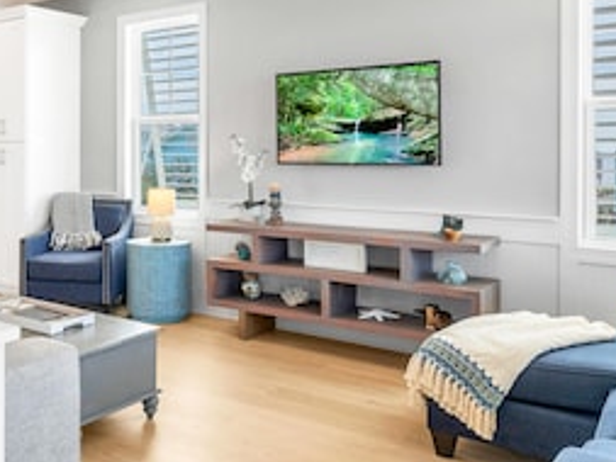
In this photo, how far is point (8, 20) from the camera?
5131 mm

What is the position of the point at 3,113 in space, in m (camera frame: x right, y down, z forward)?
(-2.47, -0.95, 5.26)

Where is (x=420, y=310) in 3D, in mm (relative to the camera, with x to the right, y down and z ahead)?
(618, 447, 4365)

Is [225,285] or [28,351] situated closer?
[28,351]

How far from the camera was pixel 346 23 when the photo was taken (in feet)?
14.6

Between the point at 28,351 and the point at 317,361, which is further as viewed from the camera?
the point at 317,361

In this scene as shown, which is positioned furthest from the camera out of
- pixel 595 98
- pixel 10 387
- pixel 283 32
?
pixel 283 32

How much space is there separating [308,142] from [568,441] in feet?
7.94

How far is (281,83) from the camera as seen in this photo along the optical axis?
4632 millimetres

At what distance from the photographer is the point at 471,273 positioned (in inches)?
167

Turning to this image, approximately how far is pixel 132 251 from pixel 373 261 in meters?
1.68

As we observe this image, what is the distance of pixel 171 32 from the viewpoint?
521cm

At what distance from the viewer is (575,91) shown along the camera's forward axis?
3.91m

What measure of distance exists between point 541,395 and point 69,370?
174 centimetres

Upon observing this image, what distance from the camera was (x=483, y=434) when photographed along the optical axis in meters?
2.87

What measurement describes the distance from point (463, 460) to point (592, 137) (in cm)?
191

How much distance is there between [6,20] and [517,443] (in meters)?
4.60

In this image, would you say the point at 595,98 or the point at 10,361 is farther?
the point at 595,98

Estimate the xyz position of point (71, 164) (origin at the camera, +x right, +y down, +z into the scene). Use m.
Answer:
(-2.00, -0.56, 5.60)

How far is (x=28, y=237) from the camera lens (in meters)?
5.00

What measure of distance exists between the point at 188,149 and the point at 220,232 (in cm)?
79

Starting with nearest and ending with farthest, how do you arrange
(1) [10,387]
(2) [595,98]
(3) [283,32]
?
(1) [10,387]
(2) [595,98]
(3) [283,32]

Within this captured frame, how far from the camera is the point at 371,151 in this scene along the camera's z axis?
4401mm
